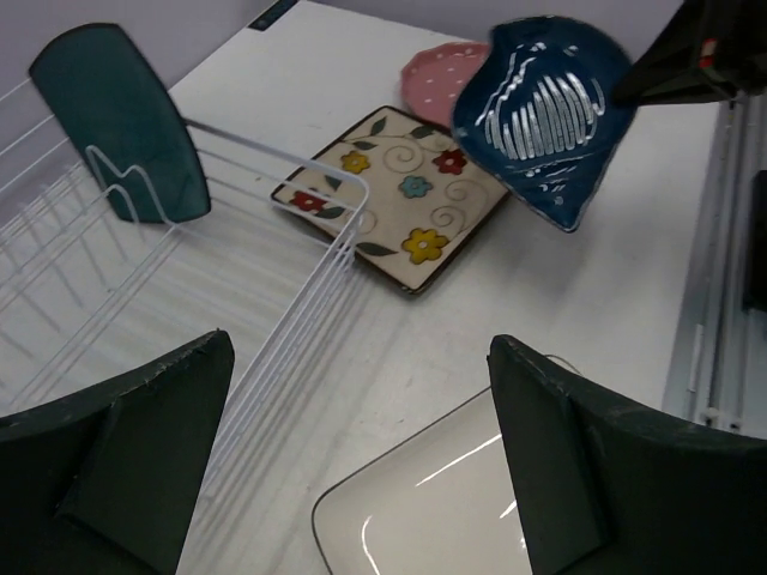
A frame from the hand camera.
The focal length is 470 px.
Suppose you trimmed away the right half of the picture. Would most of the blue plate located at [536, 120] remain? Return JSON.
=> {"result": "no"}
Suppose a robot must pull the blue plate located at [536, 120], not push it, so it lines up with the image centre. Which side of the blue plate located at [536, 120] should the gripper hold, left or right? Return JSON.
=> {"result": "left"}
